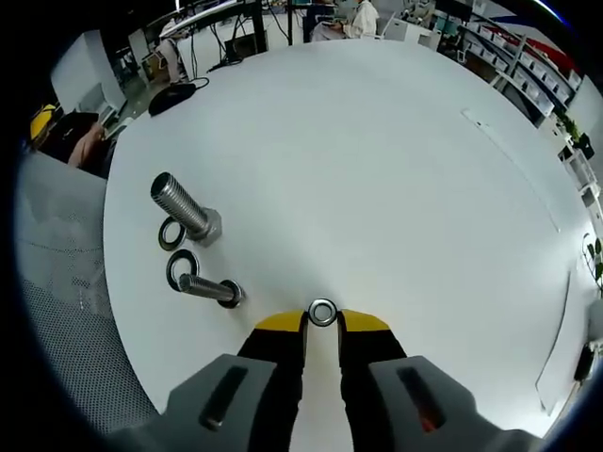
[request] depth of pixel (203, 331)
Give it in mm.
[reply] 112 millimeters.
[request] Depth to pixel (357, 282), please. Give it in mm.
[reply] 130 millimeters.
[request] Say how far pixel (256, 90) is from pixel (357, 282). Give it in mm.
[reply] 295 millimeters.
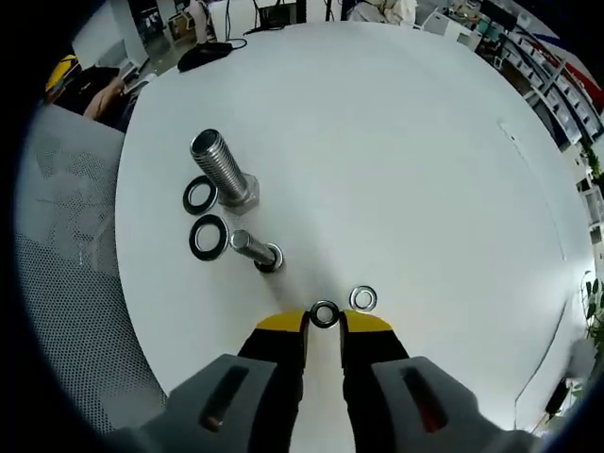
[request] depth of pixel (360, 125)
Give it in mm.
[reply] 170 millimeters.
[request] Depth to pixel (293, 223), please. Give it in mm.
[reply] 139 millimeters.
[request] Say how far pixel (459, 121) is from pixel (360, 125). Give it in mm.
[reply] 155 millimeters.
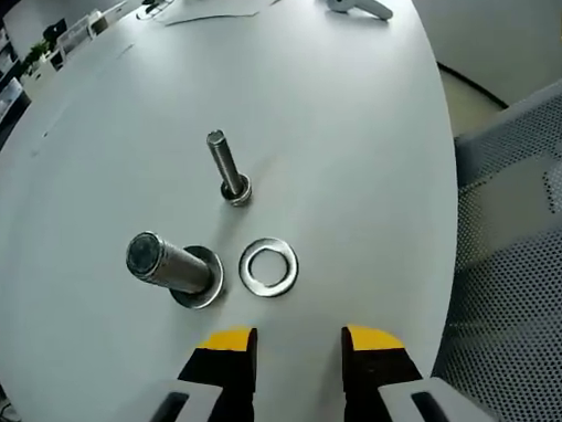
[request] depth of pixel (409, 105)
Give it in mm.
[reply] 198 millimeters.
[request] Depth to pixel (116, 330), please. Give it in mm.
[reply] 124 millimeters.
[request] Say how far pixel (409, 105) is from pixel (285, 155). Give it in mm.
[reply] 146 millimeters.
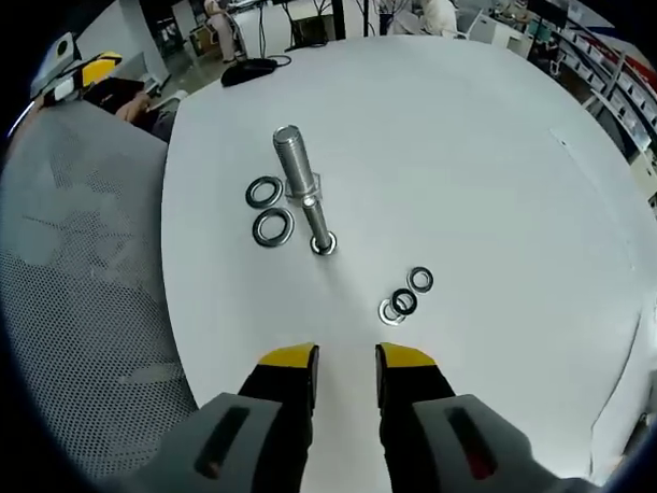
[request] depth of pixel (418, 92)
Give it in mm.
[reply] 244 millimeters.
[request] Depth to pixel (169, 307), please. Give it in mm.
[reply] 163 millimeters.
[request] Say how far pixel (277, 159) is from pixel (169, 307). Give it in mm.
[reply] 175 millimeters.
